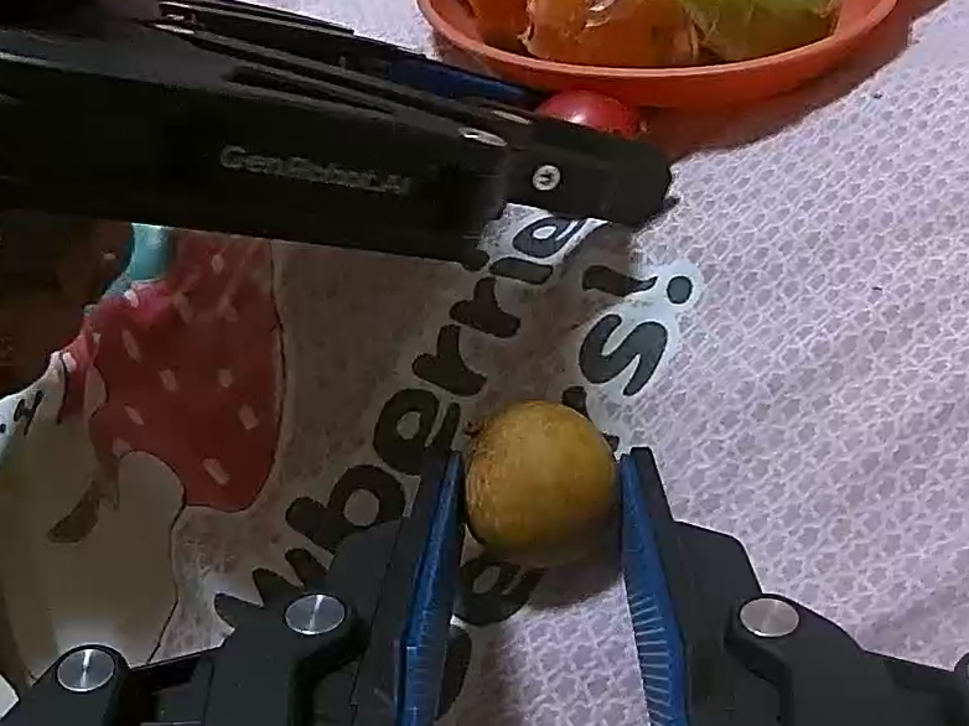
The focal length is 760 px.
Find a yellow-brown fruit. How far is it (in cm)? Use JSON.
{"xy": [543, 481], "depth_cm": 11.1}
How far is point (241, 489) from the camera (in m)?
0.149
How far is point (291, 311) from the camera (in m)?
0.177
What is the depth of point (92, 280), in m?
0.127
